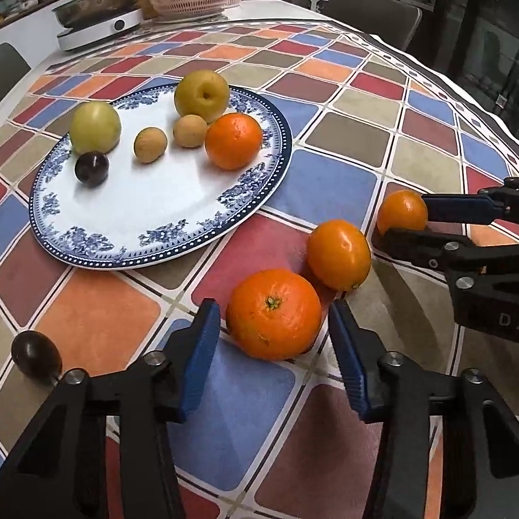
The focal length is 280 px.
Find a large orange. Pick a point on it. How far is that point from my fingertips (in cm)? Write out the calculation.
Where the fingertips would meet: pixel (273, 307), depth ≈ 13.1 cm
Large orange: pixel (273, 310), depth ≈ 10.6 cm
Ahead = object depth - fingertip depth = 10.6 - 13.1 = -2.5 cm
Right of the fingertips ≈ 0.0 cm
Down from the fingertips ≈ -0.5 cm
Distance = √(ahead² + right² + down²) = √((-2.5)² + 0.0² + (-0.5)²) = 2.5 cm
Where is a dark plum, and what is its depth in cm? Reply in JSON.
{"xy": [92, 165], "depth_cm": 16.8}
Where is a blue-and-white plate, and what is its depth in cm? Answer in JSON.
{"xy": [153, 213], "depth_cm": 16.8}
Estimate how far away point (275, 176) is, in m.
0.17
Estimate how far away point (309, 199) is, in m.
0.18
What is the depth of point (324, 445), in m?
0.10
